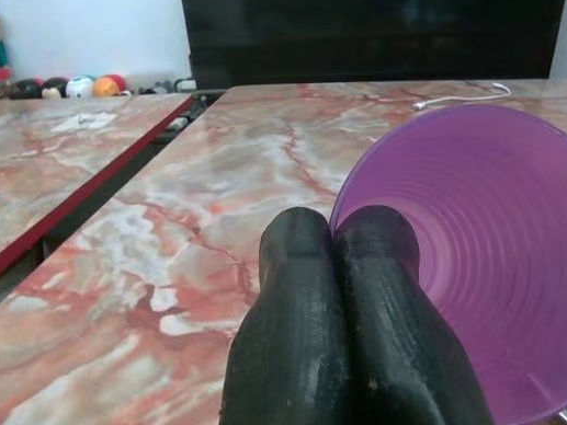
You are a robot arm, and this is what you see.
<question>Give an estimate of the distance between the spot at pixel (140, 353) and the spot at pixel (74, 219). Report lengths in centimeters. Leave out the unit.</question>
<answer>32.0</answer>
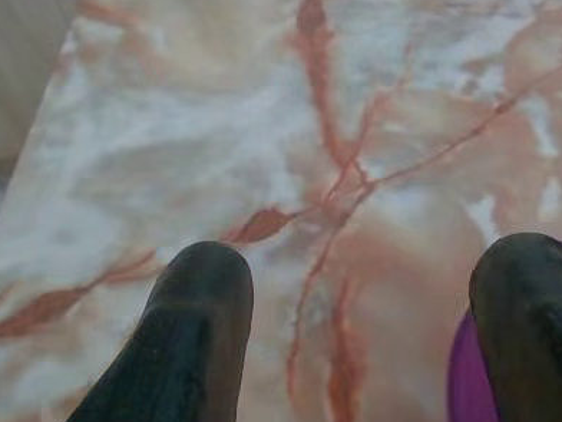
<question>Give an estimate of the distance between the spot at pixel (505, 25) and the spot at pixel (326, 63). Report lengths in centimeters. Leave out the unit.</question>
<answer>9.6</answer>
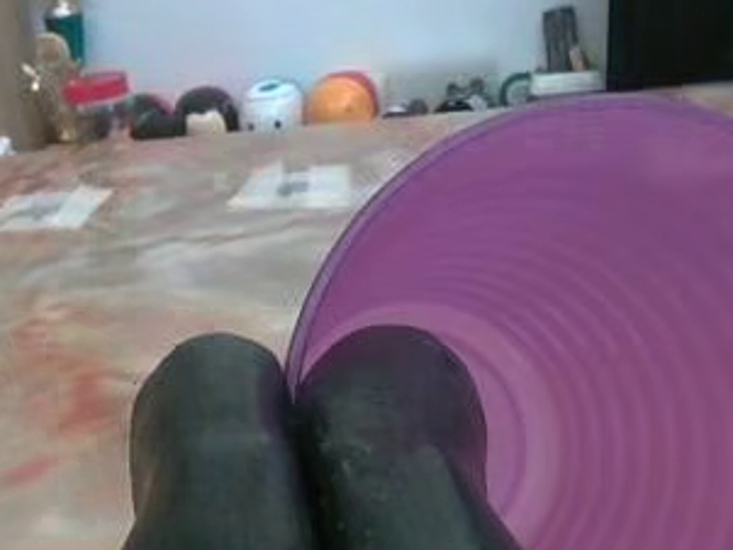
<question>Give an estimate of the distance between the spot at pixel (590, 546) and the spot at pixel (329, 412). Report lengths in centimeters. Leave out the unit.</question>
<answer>7.5</answer>
